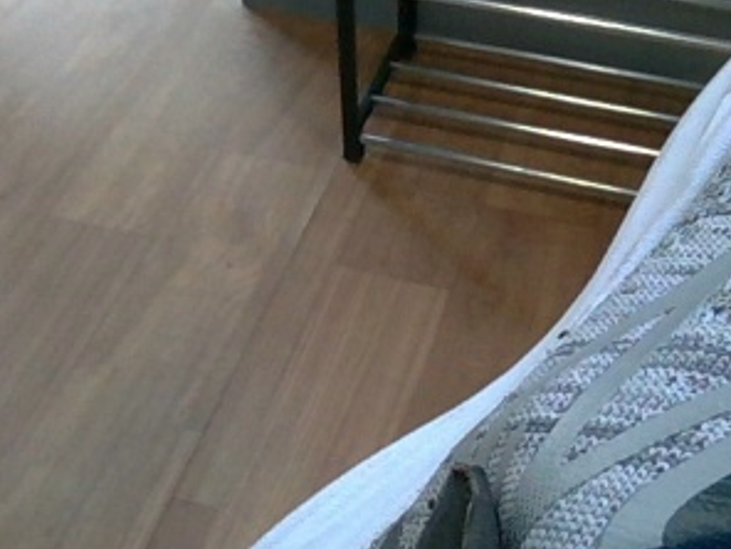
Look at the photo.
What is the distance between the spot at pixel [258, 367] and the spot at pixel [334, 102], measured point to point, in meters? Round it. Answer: 0.34 meters.
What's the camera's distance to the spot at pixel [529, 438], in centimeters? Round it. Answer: 9 centimeters.
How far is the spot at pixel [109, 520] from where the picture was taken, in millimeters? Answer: 686 millimeters.
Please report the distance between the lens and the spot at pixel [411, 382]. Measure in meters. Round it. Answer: 0.76 meters.
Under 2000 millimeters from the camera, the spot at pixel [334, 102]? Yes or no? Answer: Yes.
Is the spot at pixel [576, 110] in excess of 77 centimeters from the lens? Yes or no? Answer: Yes.
